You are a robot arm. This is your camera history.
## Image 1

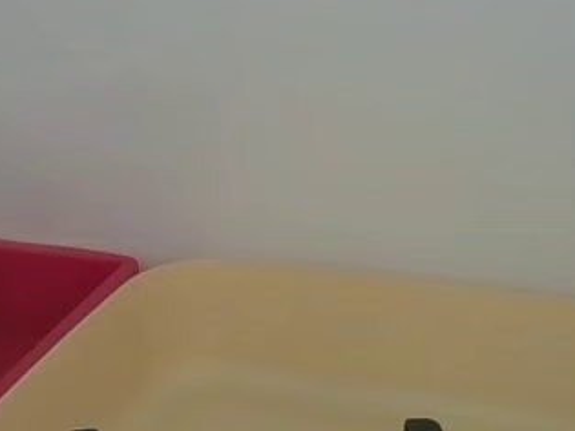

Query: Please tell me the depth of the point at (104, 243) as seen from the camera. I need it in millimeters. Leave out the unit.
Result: 461
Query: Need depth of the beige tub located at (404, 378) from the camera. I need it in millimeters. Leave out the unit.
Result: 421
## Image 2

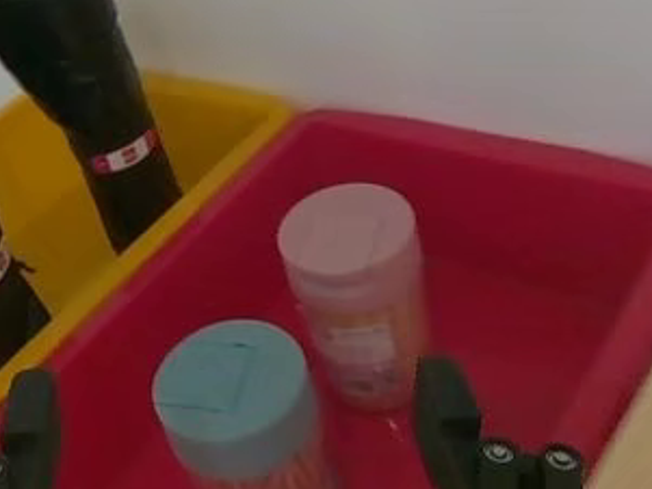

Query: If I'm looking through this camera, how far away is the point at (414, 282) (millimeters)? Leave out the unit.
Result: 314
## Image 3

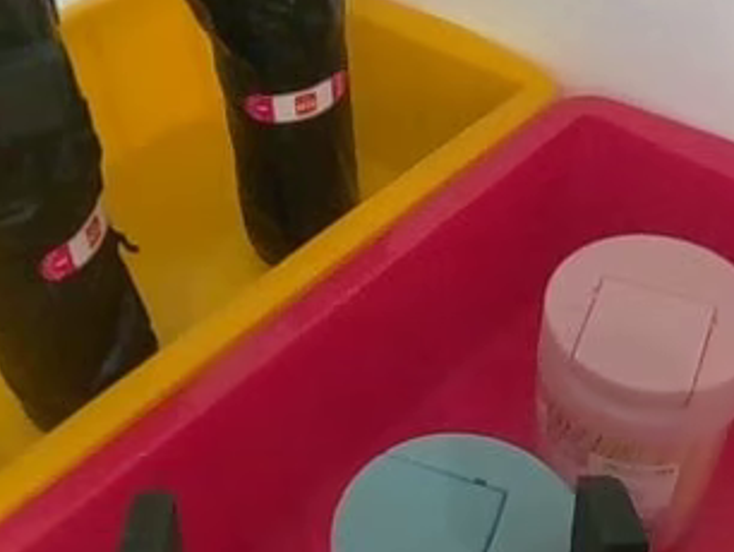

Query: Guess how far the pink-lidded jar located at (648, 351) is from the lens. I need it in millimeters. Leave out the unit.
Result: 210
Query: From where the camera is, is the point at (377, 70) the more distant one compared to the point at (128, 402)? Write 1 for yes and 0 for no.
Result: 1
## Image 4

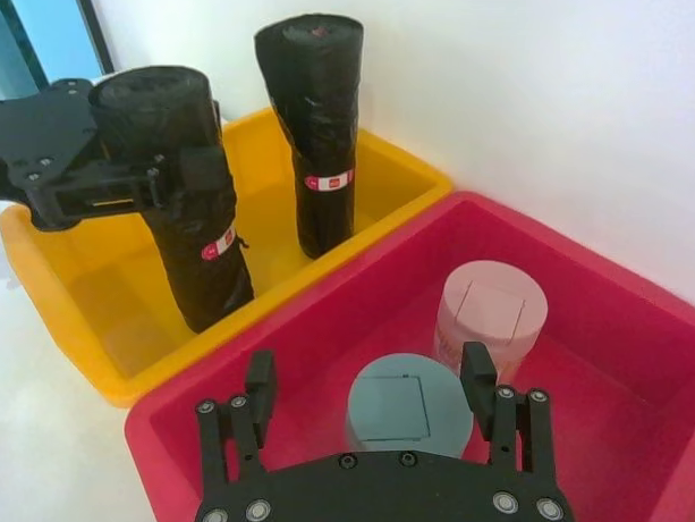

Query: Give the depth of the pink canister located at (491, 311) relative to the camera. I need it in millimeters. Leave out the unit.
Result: 209
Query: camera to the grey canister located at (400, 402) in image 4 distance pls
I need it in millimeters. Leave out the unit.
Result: 175
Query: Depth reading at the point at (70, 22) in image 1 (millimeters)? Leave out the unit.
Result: 420
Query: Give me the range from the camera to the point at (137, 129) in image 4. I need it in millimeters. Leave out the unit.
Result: 176
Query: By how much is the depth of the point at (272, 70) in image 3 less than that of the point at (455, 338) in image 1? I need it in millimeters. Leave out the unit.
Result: 124
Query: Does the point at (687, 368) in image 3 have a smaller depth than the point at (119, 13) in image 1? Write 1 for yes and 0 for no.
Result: 1
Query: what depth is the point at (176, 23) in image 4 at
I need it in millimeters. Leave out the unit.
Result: 496
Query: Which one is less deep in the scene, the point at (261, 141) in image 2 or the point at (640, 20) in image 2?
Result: point at (640, 20) in image 2
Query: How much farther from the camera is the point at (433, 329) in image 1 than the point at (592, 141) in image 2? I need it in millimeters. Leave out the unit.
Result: 70
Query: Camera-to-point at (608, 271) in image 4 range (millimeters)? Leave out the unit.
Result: 246
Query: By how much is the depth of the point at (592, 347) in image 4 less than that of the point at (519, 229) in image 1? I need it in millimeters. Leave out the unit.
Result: 138
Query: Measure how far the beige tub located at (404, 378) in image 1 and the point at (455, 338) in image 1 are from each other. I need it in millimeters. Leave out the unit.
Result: 39
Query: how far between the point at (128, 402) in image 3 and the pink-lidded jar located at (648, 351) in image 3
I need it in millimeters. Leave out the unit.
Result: 120
